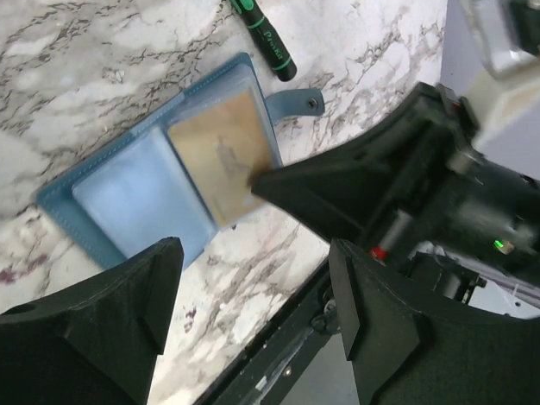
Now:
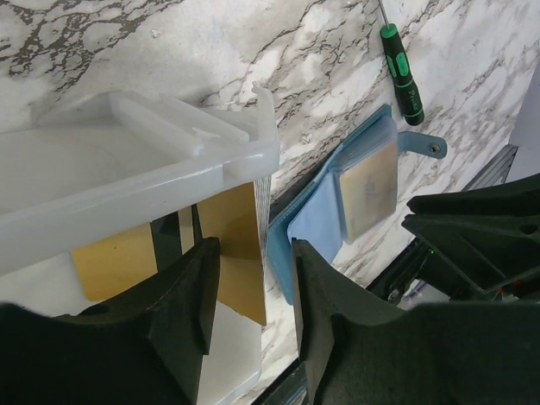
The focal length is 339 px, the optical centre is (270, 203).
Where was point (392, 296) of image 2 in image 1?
[329, 307]
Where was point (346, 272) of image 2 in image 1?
[249, 275]
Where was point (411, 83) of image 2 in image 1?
[262, 21]
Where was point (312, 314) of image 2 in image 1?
on the gripper
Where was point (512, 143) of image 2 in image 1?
hidden
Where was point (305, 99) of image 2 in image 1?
[95, 17]
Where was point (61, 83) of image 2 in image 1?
out of view
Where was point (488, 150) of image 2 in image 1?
hidden
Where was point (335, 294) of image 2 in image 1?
on the gripper
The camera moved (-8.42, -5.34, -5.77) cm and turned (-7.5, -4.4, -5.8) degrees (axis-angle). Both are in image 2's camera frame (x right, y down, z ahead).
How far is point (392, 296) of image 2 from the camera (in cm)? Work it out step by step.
Same point in image 1: (329, 307)
Lens distortion: small
Without the rotation = (329, 307) rotated by (7.5, 4.4, 5.8) degrees = (345, 268)
Parallax in x = 345 - 392 = -47 px
Pixels from centre = 345 - 270 = 75 px
Depth = (focal length · move right - pixels from centre · move ahead) / parallax = (339 · (-8.42) - 75 · (-5.77)) / (-47) = (-2854.38 - (-432.75)) / (-47) = -2421.63 / (-47) = 51.5 cm
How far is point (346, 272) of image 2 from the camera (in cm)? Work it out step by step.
Same point in image 1: (249, 275)
Lens distortion: small
Without the rotation = (249, 275) rotated by (7.5, 4.4, 5.8) degrees = (270, 228)
Parallax in x = 270 - 346 = -76 px
Pixels from centre = 270 - 270 = 0 px
Depth = (focal length · move right - pixels from centre · move ahead) / parallax = (339 · (-8.42) - 0 · (-5.77)) / (-76) = (-2854.38 - 0) / (-76) = -2854.38 / (-76) = 37.6 cm
